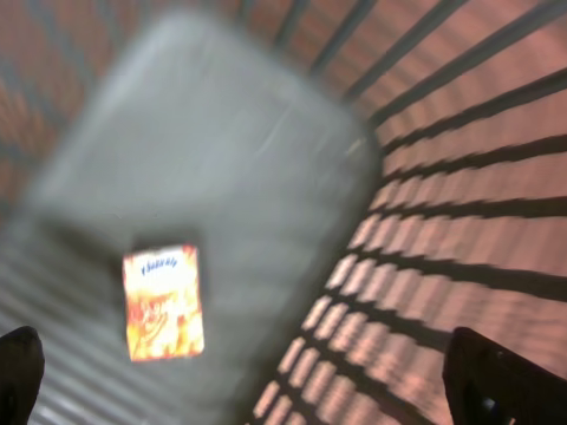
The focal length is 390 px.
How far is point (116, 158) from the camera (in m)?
0.31
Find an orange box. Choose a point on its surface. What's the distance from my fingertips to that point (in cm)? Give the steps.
Where the fingertips would meet: pixel (232, 349), depth ≈ 9.5 cm
Orange box: pixel (160, 270), depth ≈ 27.3 cm
Forward = object depth − fingertip depth = 27.3 − 9.5 = 17.8 cm
Right of the fingertips ≈ -5.3 cm
Down from the fingertips ≈ 0.7 cm
Distance = √(forward² + right² + down²) = √(17.8² + (-5.3)² + 0.7²) = 18.6 cm
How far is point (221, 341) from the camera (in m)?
0.31
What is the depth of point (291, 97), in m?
0.33
